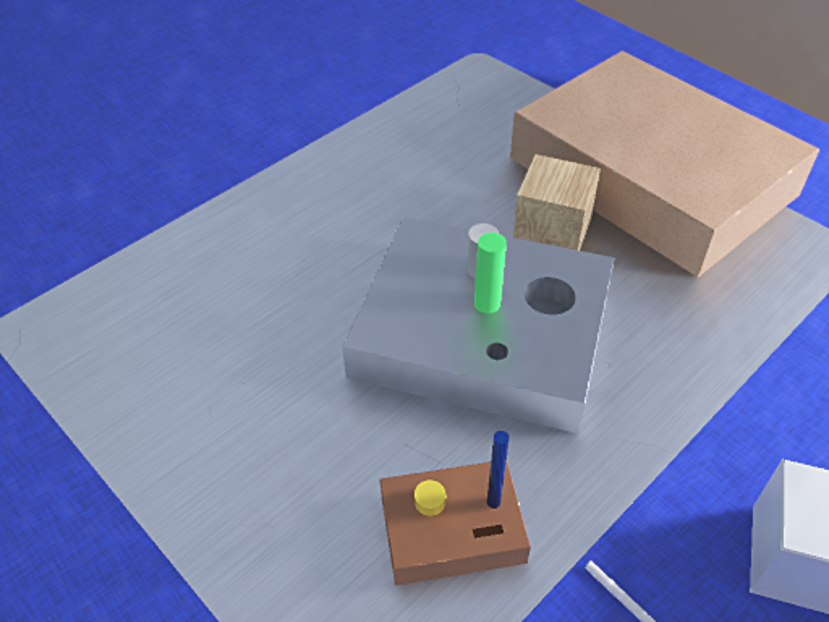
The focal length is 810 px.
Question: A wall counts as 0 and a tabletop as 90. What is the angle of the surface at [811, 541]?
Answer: 90°

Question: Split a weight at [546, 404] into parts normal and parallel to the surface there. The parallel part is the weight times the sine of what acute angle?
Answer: 89°

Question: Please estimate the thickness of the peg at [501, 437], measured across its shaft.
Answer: 0.7 cm

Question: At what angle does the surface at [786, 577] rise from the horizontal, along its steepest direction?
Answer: 90°

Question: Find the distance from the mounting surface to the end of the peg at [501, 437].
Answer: 5.6 cm

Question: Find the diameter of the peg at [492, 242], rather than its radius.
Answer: 1.5 cm

